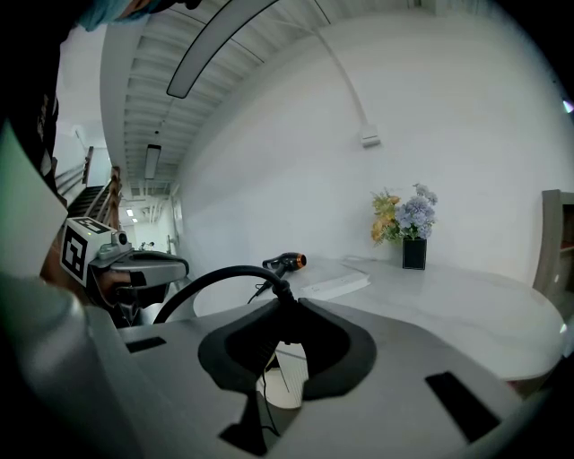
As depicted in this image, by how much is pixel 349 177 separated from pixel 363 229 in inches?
10.85

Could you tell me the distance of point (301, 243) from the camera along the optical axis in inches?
33.06

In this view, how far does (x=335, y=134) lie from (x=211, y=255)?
1.88m

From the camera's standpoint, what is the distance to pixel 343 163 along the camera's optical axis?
63.0cm

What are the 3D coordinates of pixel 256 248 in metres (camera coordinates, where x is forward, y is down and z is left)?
(1.094, 0.145, 0.260)

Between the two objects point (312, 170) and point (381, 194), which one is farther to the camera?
point (312, 170)

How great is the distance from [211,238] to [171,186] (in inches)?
114.12

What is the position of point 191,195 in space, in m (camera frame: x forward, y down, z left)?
(1.935, -0.586, 1.609)

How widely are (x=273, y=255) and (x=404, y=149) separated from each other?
3.340 ft

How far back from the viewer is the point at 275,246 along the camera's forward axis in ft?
3.18

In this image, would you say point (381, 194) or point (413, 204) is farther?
point (381, 194)

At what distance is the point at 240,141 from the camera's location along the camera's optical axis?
3.520 feet

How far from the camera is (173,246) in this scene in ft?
10.19

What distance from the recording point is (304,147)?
0.74 meters

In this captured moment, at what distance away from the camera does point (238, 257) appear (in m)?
1.28

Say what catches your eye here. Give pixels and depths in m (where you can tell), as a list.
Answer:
- cord (202, 283)
- strip (337, 285): 0.391 m

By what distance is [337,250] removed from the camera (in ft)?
2.34

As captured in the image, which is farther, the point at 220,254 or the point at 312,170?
the point at 220,254
